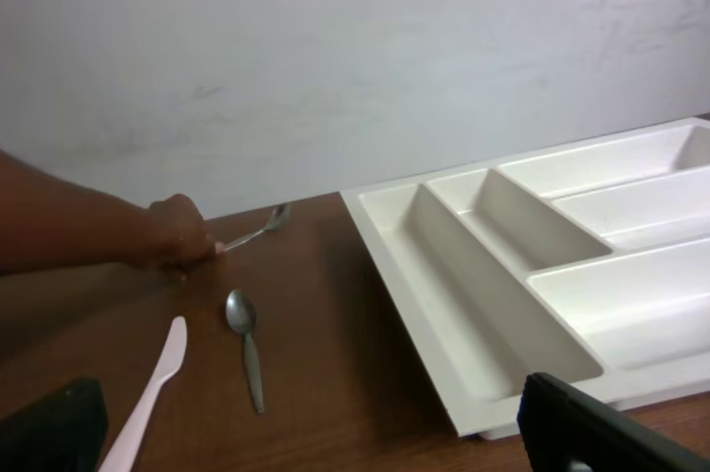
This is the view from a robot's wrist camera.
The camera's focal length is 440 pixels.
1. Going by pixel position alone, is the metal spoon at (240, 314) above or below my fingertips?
Above
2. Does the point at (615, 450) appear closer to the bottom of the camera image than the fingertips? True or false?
True
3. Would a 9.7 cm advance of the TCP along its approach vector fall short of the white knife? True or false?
True
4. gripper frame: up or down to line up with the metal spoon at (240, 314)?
Down
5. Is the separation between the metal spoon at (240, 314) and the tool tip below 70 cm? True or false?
True
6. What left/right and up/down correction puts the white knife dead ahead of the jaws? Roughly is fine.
Left by 13 cm, then down by 19 cm
